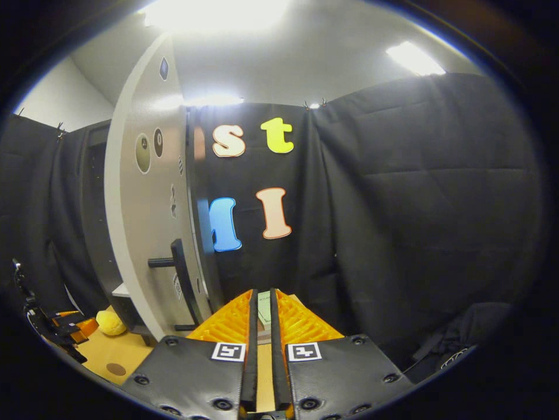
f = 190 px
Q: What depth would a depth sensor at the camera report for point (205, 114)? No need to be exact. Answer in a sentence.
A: The z-distance from the camera to point (205, 114) is 838 mm.
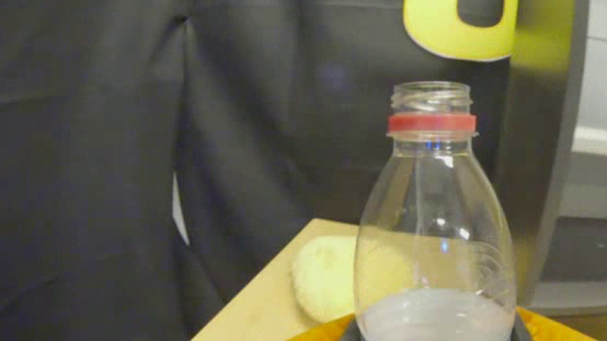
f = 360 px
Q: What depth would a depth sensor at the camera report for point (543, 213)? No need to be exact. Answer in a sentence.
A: The z-distance from the camera to point (543, 213) is 277 mm.
